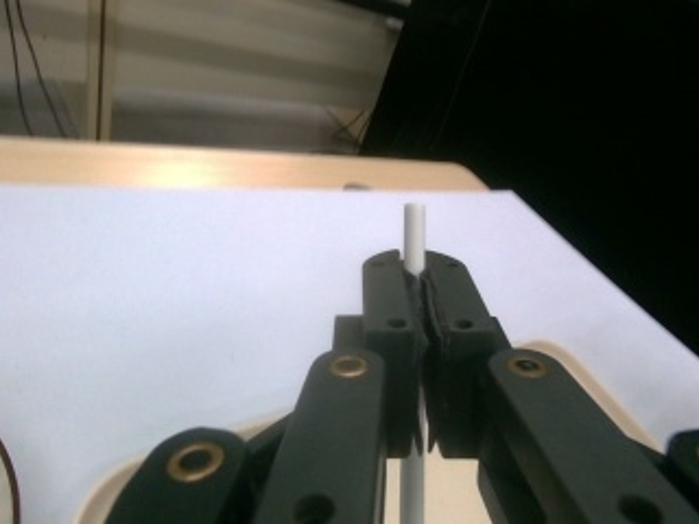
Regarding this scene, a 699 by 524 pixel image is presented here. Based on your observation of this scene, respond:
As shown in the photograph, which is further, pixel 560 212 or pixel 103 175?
pixel 560 212

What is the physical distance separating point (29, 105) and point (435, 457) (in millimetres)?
1497

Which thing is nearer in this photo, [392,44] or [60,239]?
[60,239]

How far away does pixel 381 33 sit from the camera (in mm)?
1763

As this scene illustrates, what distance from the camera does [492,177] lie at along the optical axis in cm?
132.8

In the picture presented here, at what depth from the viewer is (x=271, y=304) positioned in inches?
13.78

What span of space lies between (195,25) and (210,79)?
0.176 m

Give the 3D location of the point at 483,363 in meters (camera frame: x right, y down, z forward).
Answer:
(0.021, 0.016, 0.073)

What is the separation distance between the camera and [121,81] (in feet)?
4.595

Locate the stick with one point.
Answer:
[411,234]

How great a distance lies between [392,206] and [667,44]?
0.804m

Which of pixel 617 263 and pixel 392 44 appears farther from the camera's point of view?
pixel 392 44

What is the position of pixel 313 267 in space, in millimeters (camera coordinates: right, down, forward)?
(-30, 5, 398)

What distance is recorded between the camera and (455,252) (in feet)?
1.640

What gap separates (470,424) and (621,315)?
20.79 inches

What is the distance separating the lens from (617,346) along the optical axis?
47.1 cm

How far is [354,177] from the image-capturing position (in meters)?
0.590

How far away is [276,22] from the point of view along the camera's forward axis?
60.10 inches
